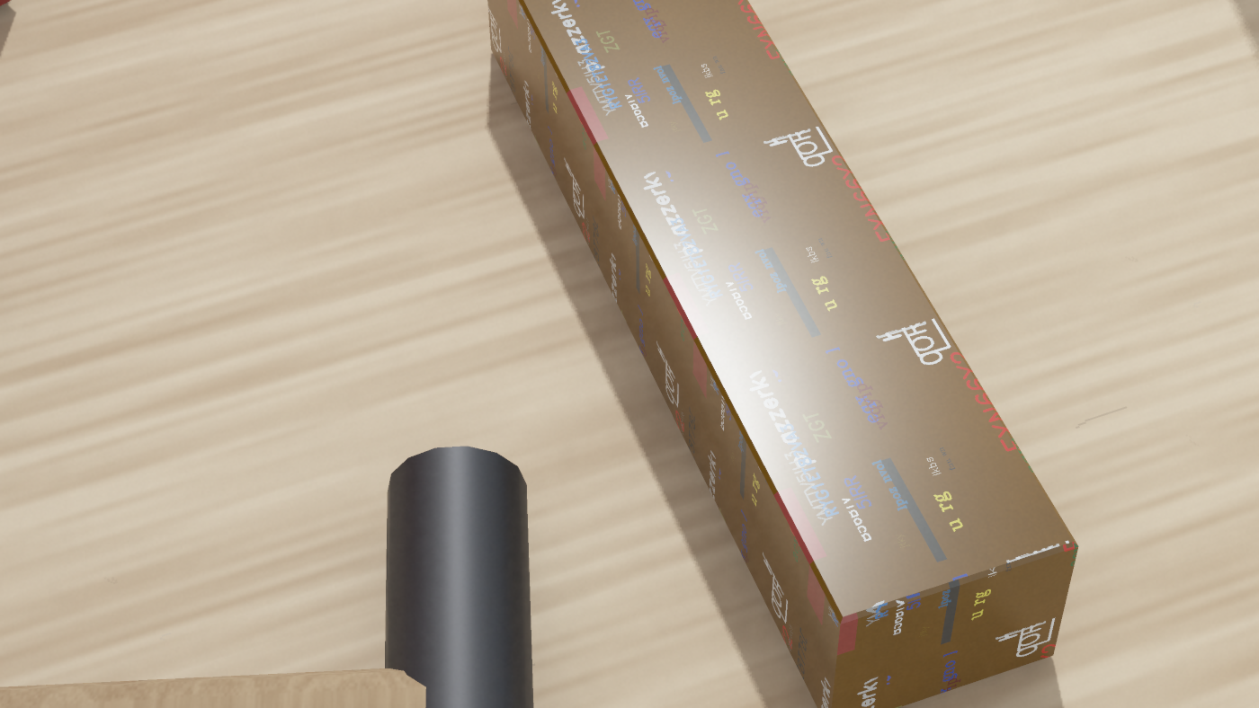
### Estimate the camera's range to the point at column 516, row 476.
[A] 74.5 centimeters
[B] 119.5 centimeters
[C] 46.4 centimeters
C

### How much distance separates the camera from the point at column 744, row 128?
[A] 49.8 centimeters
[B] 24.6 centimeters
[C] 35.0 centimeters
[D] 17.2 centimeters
A

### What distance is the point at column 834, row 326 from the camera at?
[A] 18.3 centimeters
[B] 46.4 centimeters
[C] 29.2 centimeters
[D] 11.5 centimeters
B

